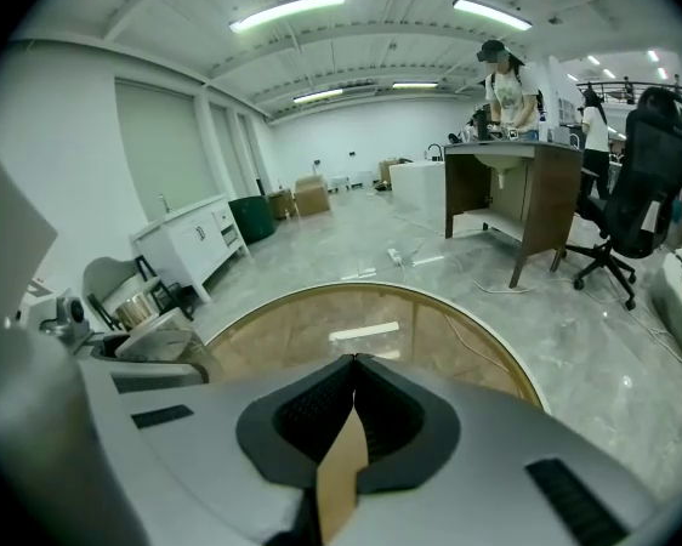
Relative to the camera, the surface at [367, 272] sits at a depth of 4.2 ft.
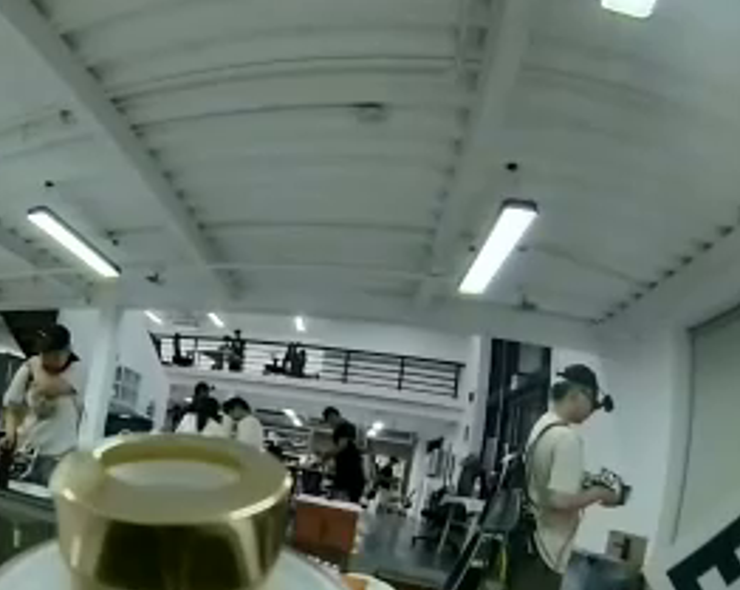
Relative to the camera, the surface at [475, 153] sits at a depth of 8.7 ft.
